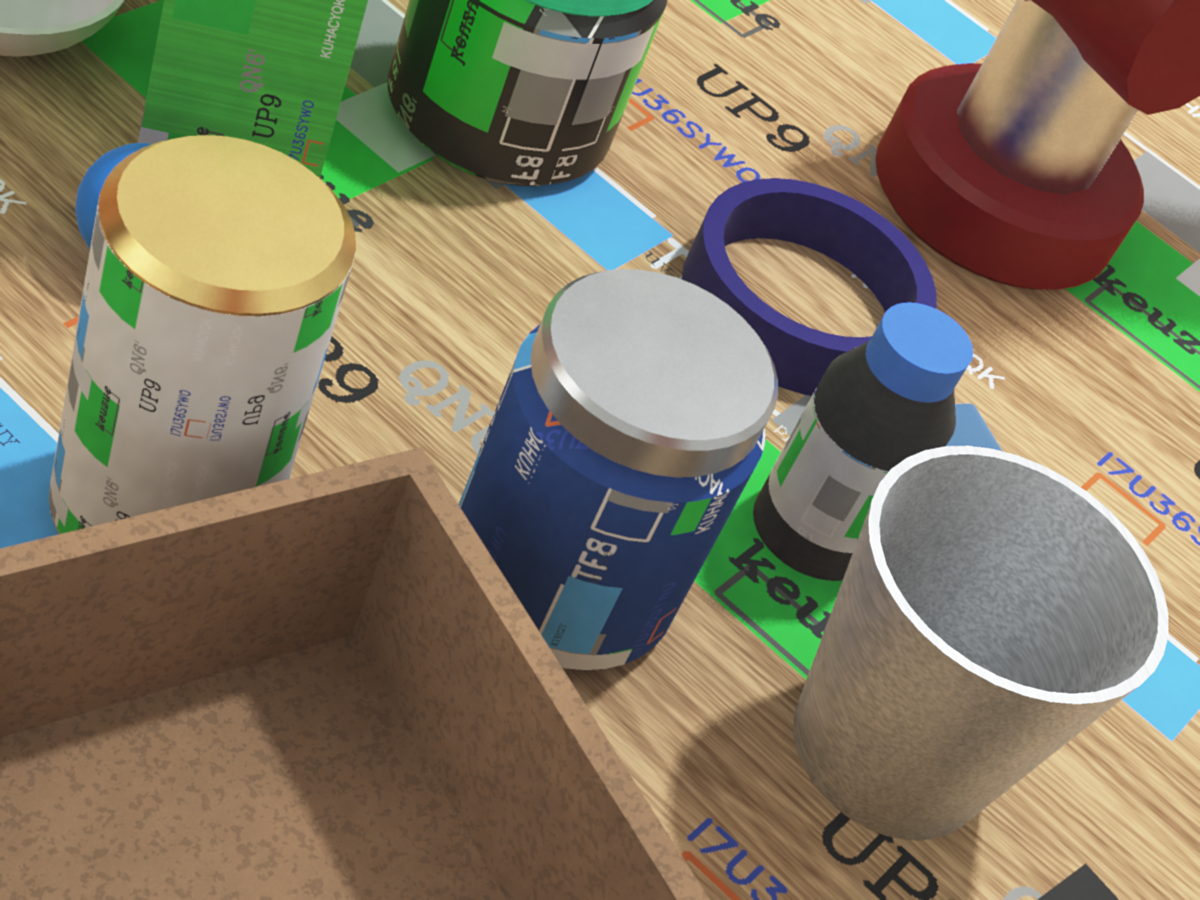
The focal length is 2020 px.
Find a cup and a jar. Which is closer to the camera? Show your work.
Cup: at (996, 604), depth ~ 61.8 cm
Jar: at (619, 458), depth ~ 54.1 cm
Comparison: 54.1 < 61.8
Answer: jar
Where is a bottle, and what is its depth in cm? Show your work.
Location: (861, 436)
Endpoints: (773, 553), (953, 320)
Size in the image = sqrt((953 - 773)**2 + (553 - 320)**2) = 294 px
Actual size ~ 9.9 cm
Distance from the camera = focal length * actual size / size in the image = 2020 * 9.9 / 294 = 68.0 cm
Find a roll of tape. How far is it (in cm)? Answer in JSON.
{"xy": [817, 231], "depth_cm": 77.8}
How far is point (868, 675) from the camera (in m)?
0.56
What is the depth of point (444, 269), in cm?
71.2
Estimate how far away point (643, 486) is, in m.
0.55
